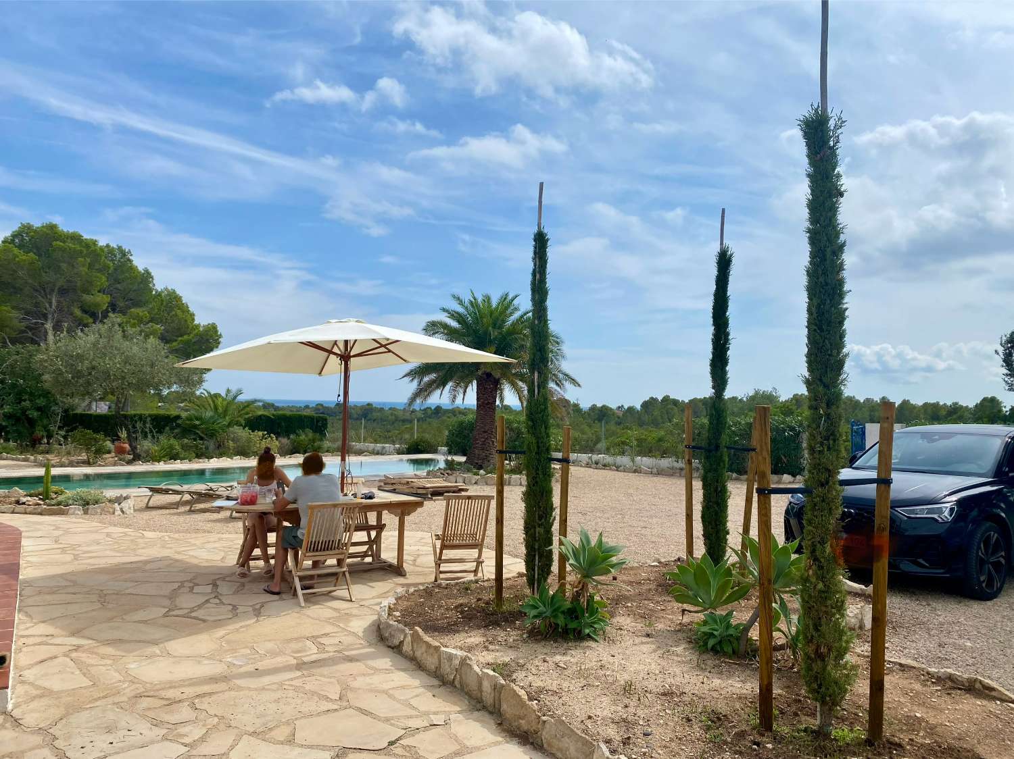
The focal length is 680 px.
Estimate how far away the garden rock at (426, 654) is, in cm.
413.7
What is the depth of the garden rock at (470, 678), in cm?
371.5
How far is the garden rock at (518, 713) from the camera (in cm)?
328.3
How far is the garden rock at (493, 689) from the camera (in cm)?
352.3
